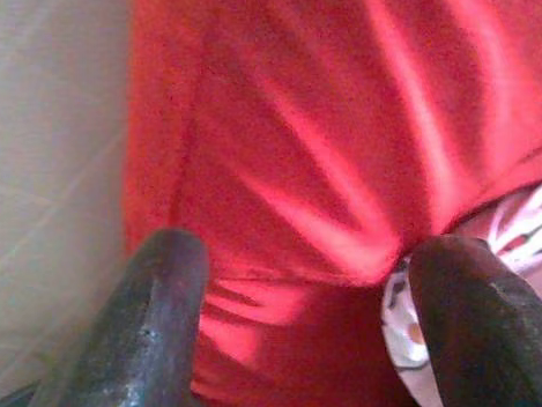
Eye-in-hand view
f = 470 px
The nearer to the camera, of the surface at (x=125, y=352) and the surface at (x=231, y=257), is the surface at (x=125, y=352).
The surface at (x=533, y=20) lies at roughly 19.6 cm from the camera.
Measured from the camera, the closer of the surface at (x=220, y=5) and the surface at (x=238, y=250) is the surface at (x=220, y=5).
